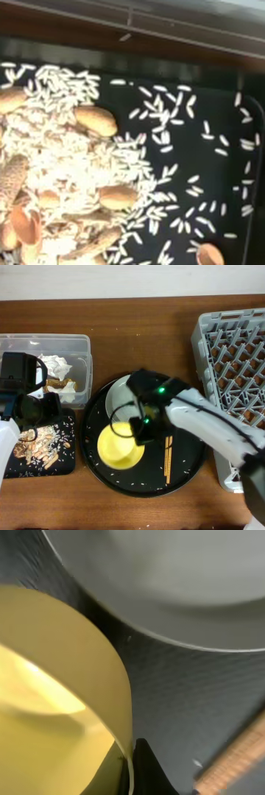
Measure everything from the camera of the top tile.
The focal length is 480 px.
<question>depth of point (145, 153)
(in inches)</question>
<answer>9.5 inches</answer>
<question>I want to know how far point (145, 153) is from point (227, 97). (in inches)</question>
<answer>2.0 inches</answer>
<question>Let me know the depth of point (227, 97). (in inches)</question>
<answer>9.3 inches</answer>
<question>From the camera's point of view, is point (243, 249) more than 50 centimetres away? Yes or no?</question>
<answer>no</answer>
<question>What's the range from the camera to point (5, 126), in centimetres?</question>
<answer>24.2 centimetres</answer>
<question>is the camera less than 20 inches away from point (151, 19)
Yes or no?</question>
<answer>yes</answer>
